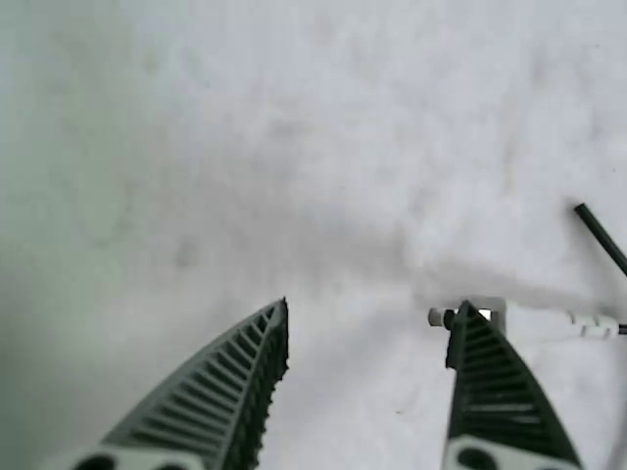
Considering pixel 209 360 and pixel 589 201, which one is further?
pixel 589 201

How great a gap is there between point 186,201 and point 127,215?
2.0cm

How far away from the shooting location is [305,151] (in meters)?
0.136

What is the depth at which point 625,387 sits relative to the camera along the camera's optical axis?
0.141 meters

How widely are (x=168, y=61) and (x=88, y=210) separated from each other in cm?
5.4

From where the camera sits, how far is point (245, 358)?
9.4cm

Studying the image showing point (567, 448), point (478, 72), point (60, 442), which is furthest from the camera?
point (60, 442)

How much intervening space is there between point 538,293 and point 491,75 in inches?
2.66

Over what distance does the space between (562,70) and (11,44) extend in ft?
0.548

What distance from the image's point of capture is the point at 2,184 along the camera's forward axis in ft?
0.470

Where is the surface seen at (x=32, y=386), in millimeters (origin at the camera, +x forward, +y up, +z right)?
(152, -52, -97)

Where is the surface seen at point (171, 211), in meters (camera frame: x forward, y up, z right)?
(0.141, 0.007, -0.045)

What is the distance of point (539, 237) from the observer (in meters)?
0.136

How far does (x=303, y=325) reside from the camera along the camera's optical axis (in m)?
0.144

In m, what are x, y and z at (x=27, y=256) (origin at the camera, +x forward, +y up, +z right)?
(0.146, -0.007, -0.094)

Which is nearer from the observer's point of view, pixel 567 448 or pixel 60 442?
pixel 567 448

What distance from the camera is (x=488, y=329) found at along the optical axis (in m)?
0.114

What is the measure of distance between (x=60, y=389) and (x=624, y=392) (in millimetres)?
186

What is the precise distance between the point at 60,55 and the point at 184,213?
0.201 feet

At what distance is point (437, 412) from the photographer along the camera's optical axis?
5.71 inches

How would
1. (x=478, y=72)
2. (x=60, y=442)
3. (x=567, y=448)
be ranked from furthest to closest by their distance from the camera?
(x=60, y=442), (x=478, y=72), (x=567, y=448)

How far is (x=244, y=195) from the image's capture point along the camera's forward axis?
139mm
